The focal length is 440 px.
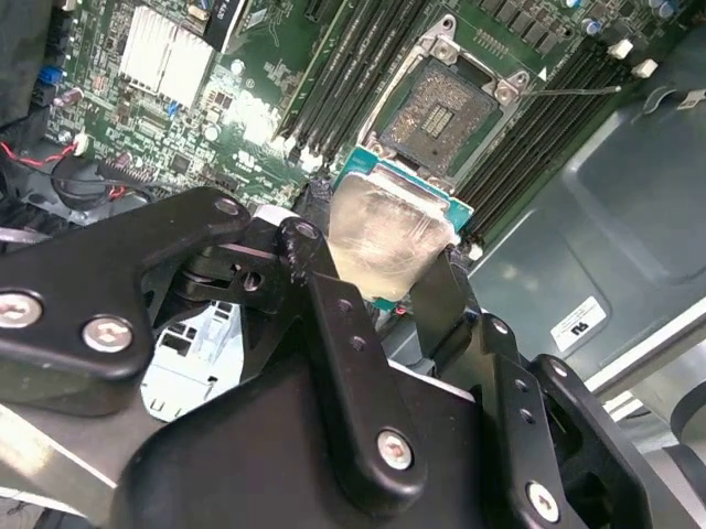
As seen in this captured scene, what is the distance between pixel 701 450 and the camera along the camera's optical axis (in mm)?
297

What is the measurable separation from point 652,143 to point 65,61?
1.124 ft

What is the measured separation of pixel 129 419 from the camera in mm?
61

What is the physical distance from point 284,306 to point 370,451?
45mm

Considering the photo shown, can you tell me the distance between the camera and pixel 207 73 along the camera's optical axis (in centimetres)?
26.3

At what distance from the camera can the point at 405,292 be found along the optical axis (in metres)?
0.159

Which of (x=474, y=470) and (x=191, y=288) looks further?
(x=191, y=288)

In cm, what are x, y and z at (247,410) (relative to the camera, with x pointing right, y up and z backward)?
(-1.5, -2.2, -6.4)

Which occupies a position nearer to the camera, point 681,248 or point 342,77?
point 681,248

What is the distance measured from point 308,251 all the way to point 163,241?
3.4 cm

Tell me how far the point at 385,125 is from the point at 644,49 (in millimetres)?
152

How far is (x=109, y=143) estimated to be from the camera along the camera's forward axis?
289 mm

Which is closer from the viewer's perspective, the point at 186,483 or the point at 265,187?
the point at 186,483

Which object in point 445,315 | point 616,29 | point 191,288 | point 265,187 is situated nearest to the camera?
point 191,288

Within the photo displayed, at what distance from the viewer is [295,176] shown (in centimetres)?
30.1

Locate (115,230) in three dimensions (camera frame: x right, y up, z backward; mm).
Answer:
(-43, 6, -79)

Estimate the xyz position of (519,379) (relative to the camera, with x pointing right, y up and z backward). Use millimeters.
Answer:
(37, -26, -95)

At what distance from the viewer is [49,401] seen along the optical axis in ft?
0.183

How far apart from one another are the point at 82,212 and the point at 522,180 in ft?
0.992

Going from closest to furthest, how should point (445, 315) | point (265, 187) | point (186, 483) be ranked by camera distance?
point (186, 483), point (445, 315), point (265, 187)

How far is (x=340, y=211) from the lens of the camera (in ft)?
0.458

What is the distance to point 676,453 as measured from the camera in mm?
302

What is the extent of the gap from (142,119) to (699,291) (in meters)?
0.312
